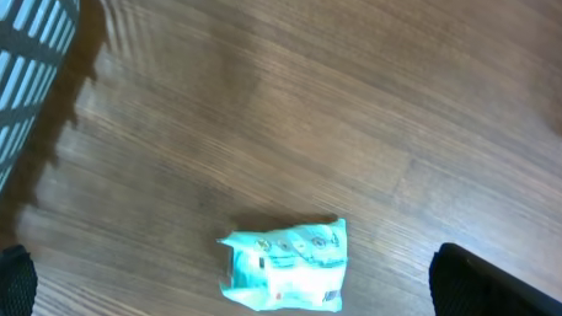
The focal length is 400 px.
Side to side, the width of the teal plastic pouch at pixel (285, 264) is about 61 mm.
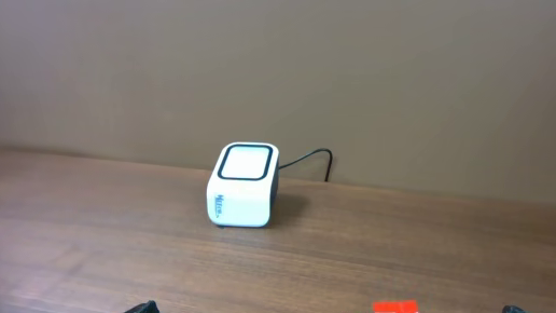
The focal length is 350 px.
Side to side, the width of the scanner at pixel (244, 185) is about 96 mm.
